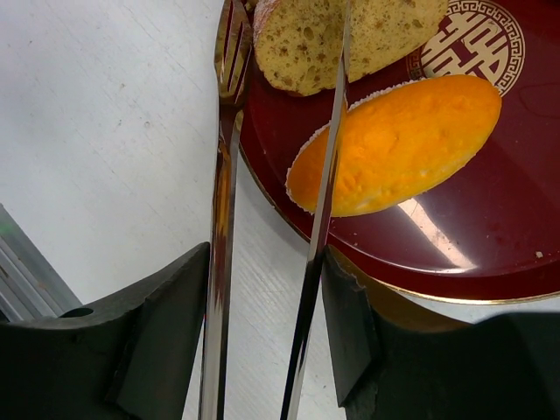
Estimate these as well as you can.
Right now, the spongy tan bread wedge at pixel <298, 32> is 13 centimetres from the gripper tips.
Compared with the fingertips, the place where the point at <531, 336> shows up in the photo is lower.
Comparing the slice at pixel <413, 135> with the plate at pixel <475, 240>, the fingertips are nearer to the slice.
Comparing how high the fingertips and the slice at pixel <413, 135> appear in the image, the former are lower.
